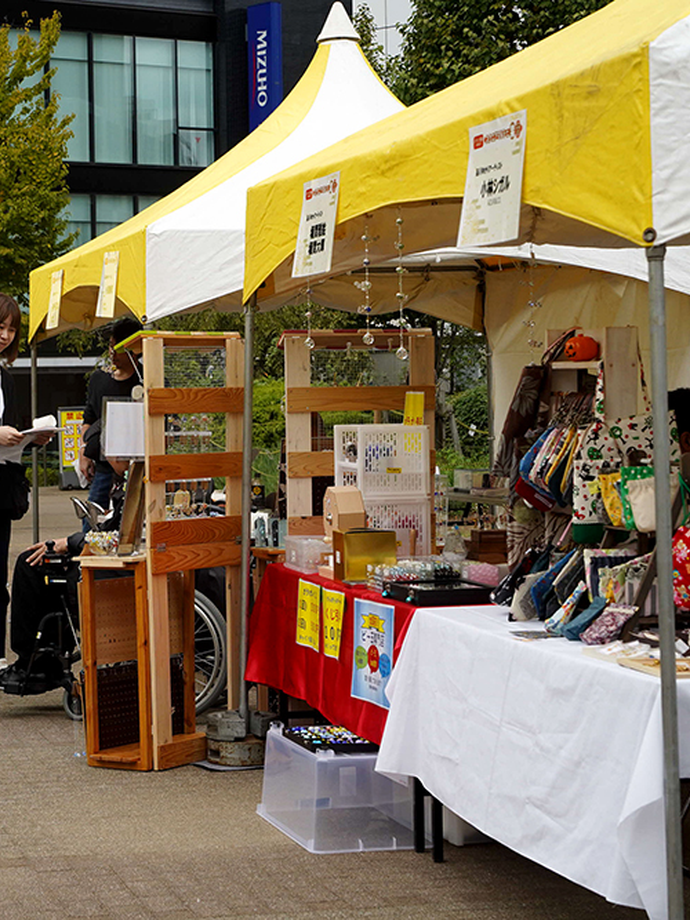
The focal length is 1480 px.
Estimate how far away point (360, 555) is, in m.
5.746
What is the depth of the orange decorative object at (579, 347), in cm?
490.6
